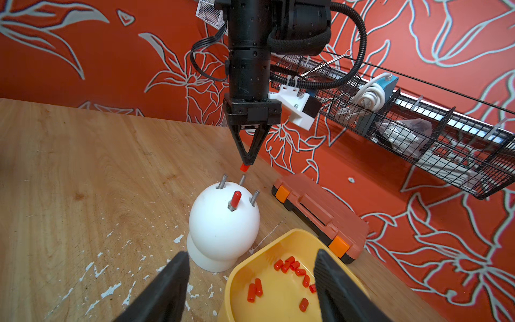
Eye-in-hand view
If the hand keeps moving straight where it points, how far until the fingertips are level with the yellow plastic tray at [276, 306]? Give it in mm. Tell me briefly.
96 mm ahead.
You're looking through the wrist camera. How would you move to aim straight at the yellow plastic tray? Give it in mm. Tell me briefly.
Approximately 38 mm right and 241 mm down.
